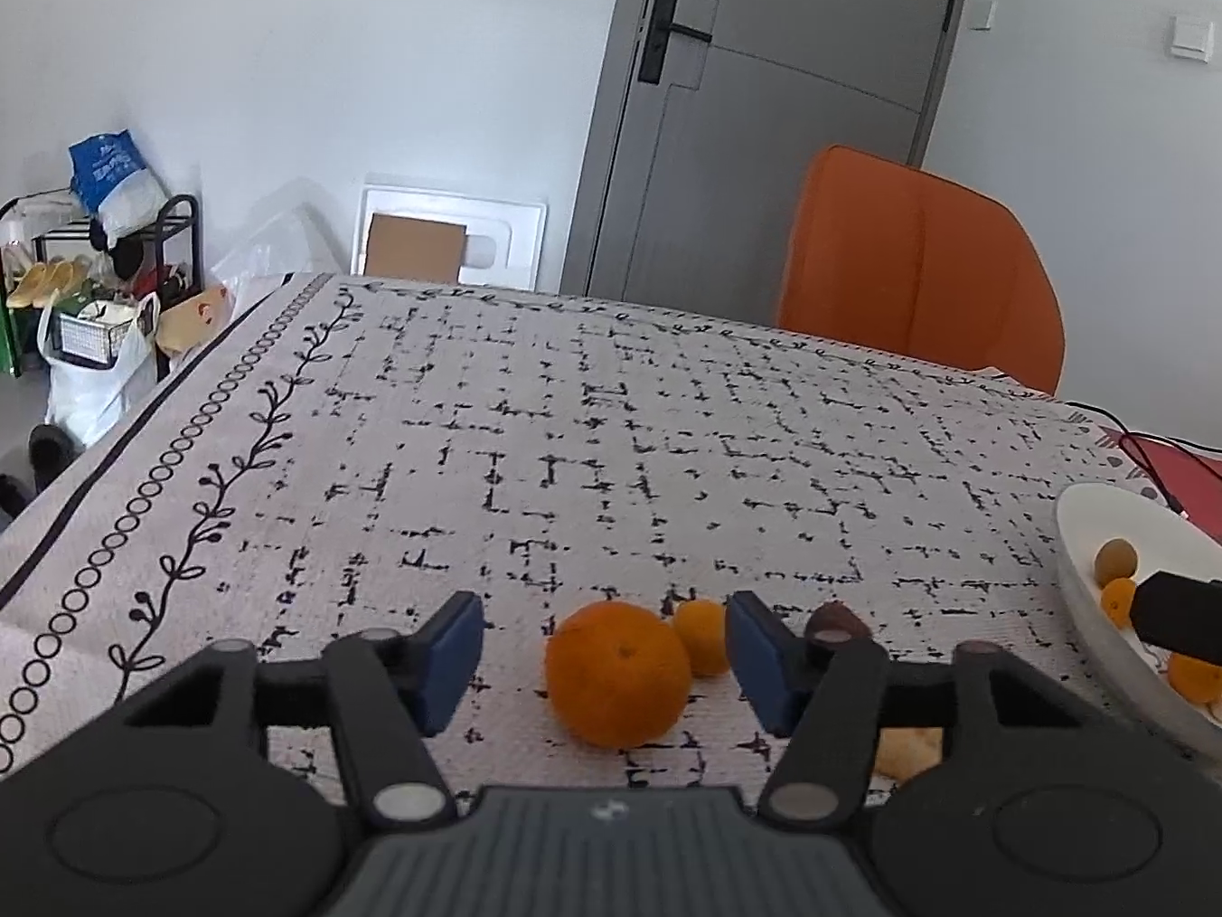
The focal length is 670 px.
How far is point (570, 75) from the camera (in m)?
1.45
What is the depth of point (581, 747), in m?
0.18
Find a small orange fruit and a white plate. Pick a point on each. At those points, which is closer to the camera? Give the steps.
Small orange fruit: pixel (616, 668), depth ~ 17.3 cm
White plate: pixel (1094, 513), depth ~ 31.1 cm
Comparison: 17.3 < 31.1
Answer: small orange fruit
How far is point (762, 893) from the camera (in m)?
0.05
